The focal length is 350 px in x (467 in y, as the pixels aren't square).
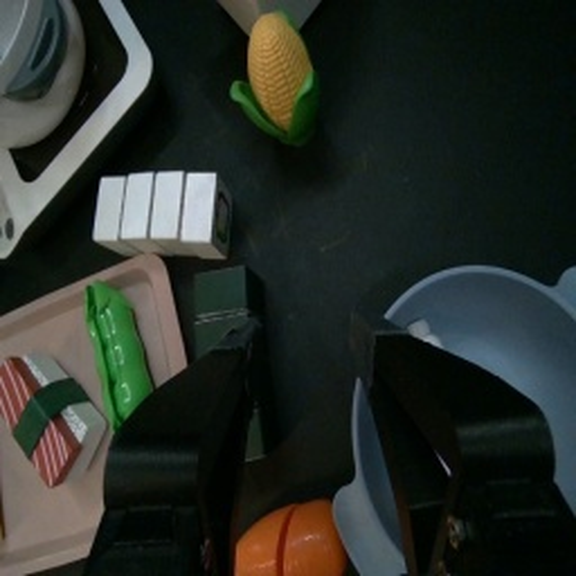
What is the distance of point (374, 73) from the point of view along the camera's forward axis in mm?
265

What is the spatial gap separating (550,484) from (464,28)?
0.261m

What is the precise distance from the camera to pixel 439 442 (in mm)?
79

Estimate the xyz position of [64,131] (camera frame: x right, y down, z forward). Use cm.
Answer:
(-18.5, -9.8, 29.0)

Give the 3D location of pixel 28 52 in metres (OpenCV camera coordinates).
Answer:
(-0.182, -0.124, 0.245)

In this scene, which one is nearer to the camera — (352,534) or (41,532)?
(352,534)

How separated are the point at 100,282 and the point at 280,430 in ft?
0.515

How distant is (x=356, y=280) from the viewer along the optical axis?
242 millimetres

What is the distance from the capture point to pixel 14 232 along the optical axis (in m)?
0.282

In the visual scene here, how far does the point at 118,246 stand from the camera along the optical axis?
260 millimetres

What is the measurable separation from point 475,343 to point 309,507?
0.409 feet

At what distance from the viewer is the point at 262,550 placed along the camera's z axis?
20.4 cm

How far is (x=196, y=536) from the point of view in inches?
2.64

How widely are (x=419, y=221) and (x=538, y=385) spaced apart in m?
0.100

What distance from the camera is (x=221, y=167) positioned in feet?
0.931

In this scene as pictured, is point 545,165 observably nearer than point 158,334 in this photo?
Yes

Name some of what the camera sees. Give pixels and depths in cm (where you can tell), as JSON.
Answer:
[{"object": "orange fruit", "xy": [293, 541], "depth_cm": 20.0}, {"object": "pale blue bowl", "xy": [484, 361]}, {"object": "bench", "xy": [428, 158], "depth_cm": 24.3}, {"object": "pink tray", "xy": [68, 361], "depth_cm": 28.3}]
